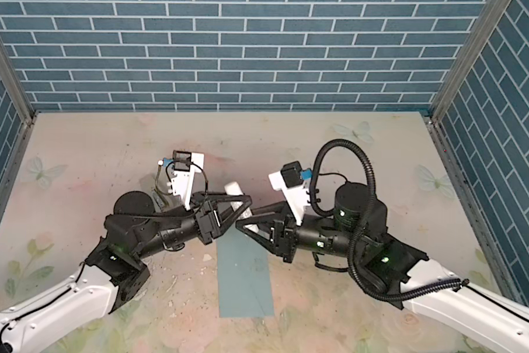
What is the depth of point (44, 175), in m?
1.102
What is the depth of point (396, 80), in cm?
119.8
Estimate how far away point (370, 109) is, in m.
1.295
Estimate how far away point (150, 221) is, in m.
0.604
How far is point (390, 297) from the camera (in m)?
0.597
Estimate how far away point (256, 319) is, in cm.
86.8
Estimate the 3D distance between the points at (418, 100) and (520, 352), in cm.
92.5
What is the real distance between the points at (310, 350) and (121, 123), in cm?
75.9
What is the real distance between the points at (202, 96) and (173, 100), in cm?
8.9
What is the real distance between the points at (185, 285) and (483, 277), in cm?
64.5
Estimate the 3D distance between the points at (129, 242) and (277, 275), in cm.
44.7
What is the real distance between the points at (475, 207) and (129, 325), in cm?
89.4
